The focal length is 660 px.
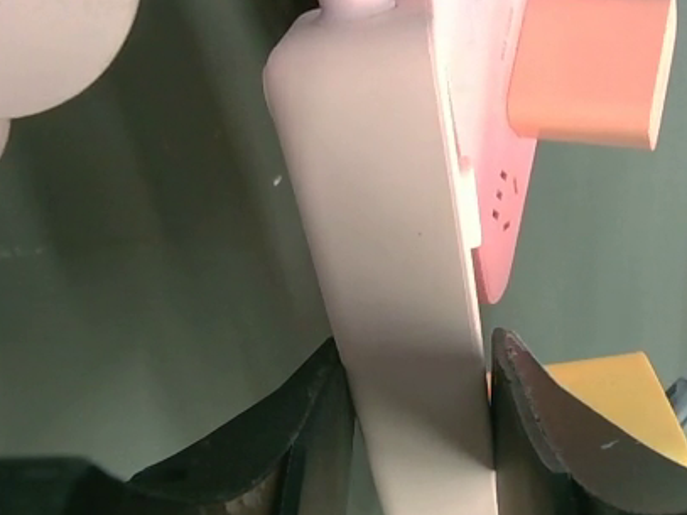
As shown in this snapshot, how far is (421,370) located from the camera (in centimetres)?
12.3

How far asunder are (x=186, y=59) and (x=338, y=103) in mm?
67

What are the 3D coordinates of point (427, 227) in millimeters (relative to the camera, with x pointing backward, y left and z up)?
(-110, -14, 5)

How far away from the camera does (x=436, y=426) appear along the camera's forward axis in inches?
5.00

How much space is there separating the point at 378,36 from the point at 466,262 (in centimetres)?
4.0

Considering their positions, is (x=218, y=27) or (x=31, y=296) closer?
(x=31, y=296)

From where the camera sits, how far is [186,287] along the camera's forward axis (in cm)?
16.3

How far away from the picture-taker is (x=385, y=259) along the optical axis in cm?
11.4

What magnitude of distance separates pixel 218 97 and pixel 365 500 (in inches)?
5.68

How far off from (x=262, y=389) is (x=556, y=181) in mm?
191

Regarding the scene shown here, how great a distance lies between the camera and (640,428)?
0.147 m

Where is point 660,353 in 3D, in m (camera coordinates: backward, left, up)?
(-0.499, -0.252, -0.077)

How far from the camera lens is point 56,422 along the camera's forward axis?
144mm

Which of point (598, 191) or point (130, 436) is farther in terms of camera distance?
point (598, 191)

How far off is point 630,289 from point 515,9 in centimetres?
28.7

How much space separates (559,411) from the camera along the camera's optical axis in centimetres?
9.3

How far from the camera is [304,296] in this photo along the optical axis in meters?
0.194

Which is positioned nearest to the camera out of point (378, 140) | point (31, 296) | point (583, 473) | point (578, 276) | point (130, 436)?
point (583, 473)

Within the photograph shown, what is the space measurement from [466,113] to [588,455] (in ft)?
0.366

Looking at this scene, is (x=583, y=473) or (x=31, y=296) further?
(x=31, y=296)

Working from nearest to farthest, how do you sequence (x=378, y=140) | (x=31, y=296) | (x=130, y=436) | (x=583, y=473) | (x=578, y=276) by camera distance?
(x=583, y=473) < (x=378, y=140) < (x=31, y=296) < (x=130, y=436) < (x=578, y=276)

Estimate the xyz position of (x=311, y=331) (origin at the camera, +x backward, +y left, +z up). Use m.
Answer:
(-0.197, 0.009, -0.022)

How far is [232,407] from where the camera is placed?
0.586 feet
